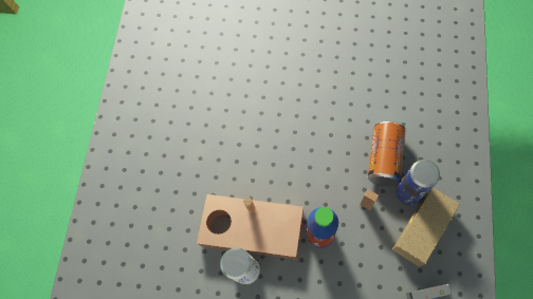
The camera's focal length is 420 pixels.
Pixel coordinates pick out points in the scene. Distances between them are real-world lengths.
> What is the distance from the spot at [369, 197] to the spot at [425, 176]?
Approx. 4 inches.
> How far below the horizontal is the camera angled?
Approx. 67 deg.
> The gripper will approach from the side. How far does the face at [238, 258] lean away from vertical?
Approx. 90 deg.
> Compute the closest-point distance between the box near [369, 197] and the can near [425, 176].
Approx. 2 inches.
